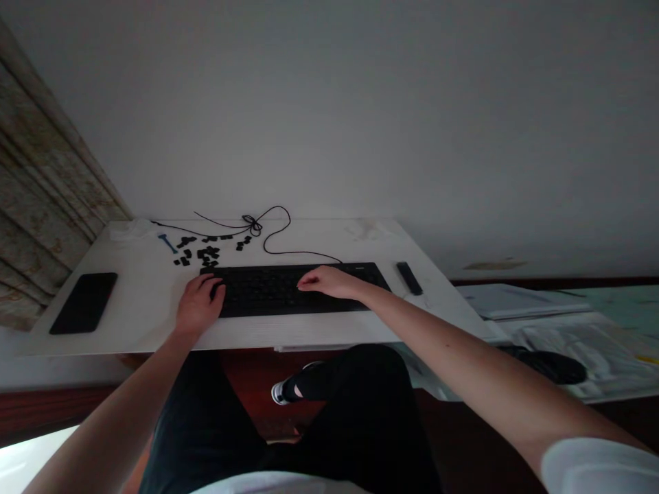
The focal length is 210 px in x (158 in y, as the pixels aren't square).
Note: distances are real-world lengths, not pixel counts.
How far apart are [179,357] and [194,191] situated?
51.2 centimetres

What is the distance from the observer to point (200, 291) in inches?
13.64

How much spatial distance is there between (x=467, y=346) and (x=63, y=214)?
0.730 meters

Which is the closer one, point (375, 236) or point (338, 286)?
point (338, 286)

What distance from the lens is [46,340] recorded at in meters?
0.236

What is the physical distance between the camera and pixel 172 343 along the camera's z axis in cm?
27.9

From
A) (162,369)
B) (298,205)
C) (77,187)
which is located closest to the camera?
(162,369)

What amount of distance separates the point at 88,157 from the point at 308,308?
0.612 metres

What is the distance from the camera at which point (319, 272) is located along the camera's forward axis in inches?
17.13

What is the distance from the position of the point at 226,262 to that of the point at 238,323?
0.193 metres

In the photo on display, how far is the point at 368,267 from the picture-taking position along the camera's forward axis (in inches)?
22.60

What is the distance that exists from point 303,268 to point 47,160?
22.65 inches

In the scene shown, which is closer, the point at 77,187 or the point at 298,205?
the point at 77,187

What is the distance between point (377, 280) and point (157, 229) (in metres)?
0.585

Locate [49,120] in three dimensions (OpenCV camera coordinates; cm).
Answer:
(-44.9, -28.6, 22.3)

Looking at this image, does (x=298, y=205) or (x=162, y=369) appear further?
(x=298, y=205)

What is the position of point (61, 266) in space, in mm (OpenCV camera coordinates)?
(-549, 55, 294)

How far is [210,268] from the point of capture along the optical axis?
0.447 metres

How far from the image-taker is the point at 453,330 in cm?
34.1

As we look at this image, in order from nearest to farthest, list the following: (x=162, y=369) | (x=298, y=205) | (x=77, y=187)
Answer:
1. (x=162, y=369)
2. (x=77, y=187)
3. (x=298, y=205)

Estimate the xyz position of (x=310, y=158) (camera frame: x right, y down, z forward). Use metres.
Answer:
(-0.056, -0.339, 0.636)

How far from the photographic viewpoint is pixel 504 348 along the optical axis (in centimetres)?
64.8

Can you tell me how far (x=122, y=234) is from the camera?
1.373ft
